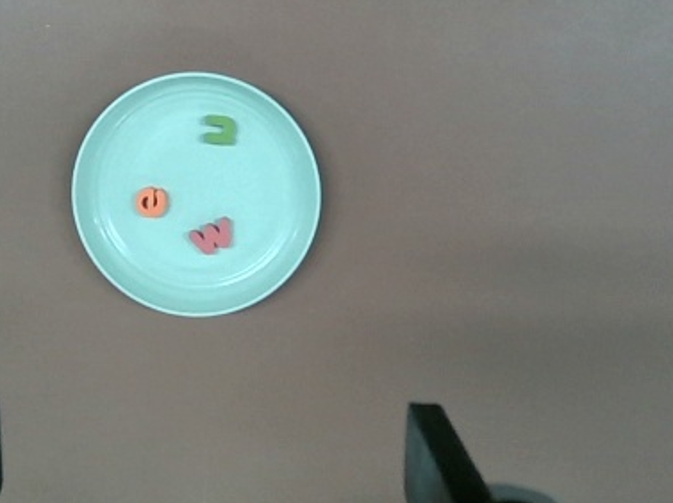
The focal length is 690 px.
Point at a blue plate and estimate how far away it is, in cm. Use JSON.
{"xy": [247, 172], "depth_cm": 56.9}
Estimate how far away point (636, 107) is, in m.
0.558
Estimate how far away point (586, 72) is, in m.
0.555
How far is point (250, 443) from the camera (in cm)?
60.6
